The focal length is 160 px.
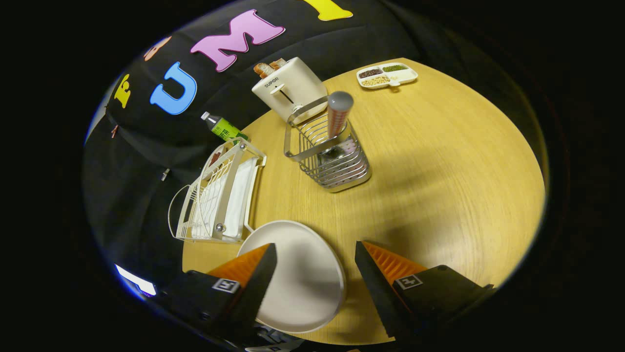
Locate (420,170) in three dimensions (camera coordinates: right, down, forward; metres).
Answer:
(0.125, -0.016, 0.164)

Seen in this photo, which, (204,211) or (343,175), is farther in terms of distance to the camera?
(204,211)

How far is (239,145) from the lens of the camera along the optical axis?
322 millimetres

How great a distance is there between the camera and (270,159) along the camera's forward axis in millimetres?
381

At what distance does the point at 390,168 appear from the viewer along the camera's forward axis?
190 millimetres

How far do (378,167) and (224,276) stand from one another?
0.213 meters

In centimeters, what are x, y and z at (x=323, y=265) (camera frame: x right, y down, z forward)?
(0.8, 11.5, 16.9)

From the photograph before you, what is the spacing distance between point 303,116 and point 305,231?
0.926 ft

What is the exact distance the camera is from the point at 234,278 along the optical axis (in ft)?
0.243

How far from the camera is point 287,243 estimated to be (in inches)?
8.53

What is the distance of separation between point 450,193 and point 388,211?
0.077 m

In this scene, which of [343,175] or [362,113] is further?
[362,113]

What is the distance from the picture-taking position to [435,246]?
0.113 meters

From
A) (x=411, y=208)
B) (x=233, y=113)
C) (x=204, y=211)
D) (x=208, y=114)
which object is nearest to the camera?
(x=411, y=208)

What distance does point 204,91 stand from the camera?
18.61 inches

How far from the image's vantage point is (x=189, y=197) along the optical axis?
47.9 centimetres

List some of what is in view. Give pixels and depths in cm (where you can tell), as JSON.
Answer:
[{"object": "round wooden table", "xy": [439, 166], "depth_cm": 15.0}, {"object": "dish rack", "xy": [219, 195]}, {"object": "wire basket", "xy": [328, 151]}, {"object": "black cloth wall", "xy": [146, 161]}, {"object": "cream toaster", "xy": [289, 88], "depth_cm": 27.4}, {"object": "white divided tray", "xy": [387, 76], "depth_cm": 27.4}]

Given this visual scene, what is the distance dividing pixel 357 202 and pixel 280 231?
0.127 metres
